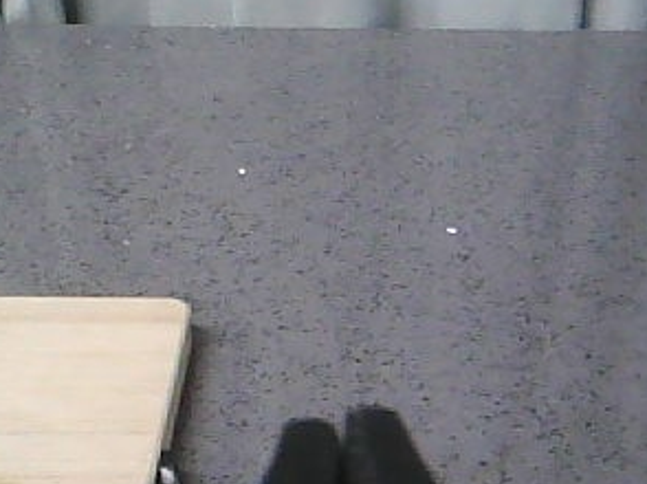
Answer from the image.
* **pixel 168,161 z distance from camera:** 569mm
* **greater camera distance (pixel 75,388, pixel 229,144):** Pixel 229,144
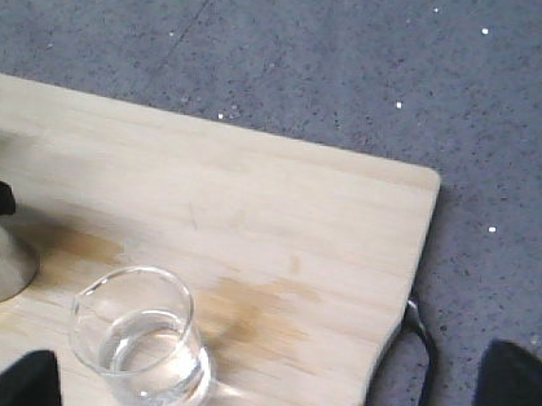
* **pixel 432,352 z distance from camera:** 302mm
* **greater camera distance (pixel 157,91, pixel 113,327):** Pixel 157,91
